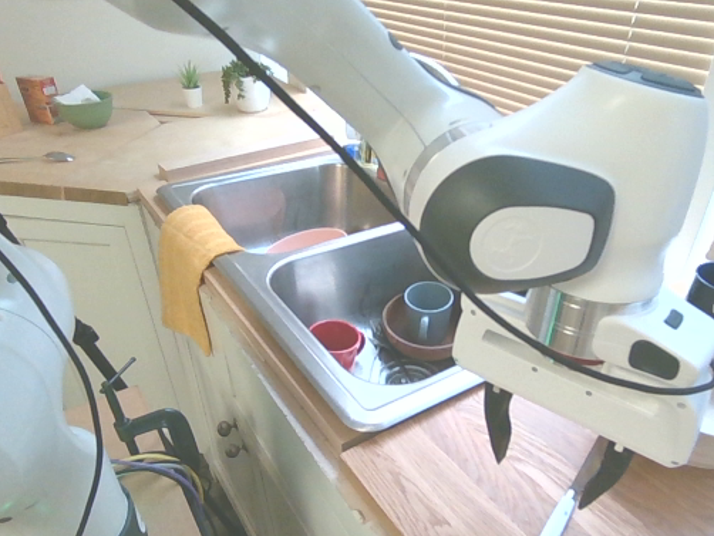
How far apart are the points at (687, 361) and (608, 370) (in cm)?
5.7
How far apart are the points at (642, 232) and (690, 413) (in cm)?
12.8
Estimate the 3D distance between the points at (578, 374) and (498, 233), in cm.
16.8
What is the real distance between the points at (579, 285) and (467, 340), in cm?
13.5
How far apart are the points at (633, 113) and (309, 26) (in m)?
0.191
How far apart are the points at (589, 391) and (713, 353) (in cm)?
8.7
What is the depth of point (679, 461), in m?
0.396
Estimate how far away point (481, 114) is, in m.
0.354
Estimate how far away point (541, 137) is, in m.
0.305
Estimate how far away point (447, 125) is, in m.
0.348
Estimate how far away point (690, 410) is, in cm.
36.8
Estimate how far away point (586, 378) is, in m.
0.420
